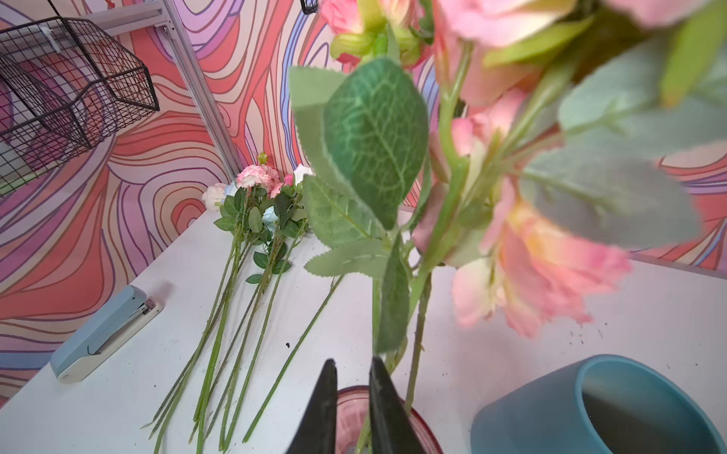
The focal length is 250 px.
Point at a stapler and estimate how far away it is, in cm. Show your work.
Position in the image: (106, 333)
Edges: (89, 319), (116, 349)
Apparent size = √((116 - 89)² + (349 - 319)²) = 40 px
Physical size ≈ 6.4 cm
Depth = focal length × physical size / apparent size = 250 × 6.4 / 40 = 40.0 cm
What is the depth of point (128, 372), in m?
0.413
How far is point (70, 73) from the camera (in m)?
0.420
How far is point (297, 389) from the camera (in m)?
0.374
